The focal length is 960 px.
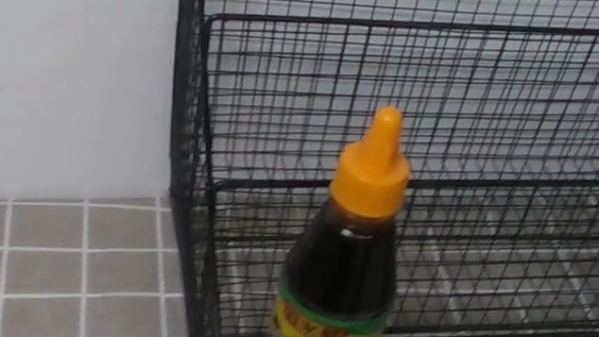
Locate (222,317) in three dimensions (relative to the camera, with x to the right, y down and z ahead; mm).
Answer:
(-47, 91, 583)

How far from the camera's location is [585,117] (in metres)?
0.685

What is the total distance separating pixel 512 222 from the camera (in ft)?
2.276

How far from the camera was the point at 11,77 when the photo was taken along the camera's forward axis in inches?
23.09

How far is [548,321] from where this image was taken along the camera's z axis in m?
0.623

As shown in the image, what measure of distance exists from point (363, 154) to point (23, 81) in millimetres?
273

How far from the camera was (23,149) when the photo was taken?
24.43 inches

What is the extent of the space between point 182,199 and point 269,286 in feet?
0.257

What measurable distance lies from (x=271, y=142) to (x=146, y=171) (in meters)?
0.087

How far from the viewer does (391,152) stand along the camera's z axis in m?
0.399

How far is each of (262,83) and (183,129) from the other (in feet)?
0.238

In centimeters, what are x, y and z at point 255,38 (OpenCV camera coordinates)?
(-2.7, -7.9, 59.8)

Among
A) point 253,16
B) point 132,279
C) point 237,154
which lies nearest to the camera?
point 253,16

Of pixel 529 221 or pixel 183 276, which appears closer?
pixel 183 276

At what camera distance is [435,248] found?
0.663m

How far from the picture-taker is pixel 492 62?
0.641 metres

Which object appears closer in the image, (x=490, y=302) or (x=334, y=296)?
(x=334, y=296)
